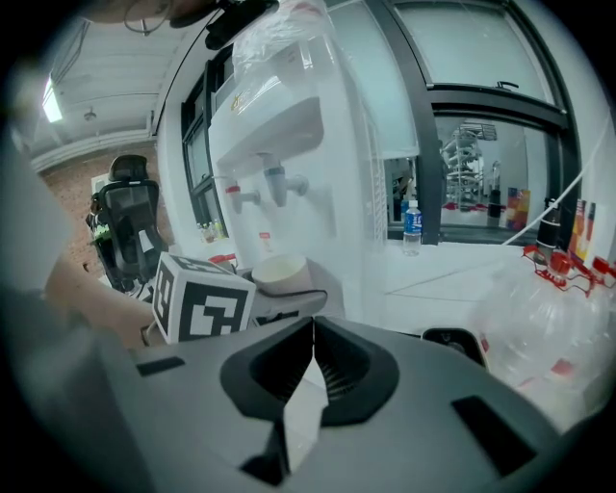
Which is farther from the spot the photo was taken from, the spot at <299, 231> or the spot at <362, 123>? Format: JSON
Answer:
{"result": "spot at <299, 231>"}
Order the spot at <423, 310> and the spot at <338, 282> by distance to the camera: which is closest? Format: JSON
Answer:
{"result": "spot at <338, 282>"}
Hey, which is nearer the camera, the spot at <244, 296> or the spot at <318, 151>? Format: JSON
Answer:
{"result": "spot at <244, 296>"}
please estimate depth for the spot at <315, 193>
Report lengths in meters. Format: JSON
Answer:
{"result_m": 0.187}
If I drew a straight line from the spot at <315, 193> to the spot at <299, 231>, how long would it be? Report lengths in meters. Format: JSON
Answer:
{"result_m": 0.065}
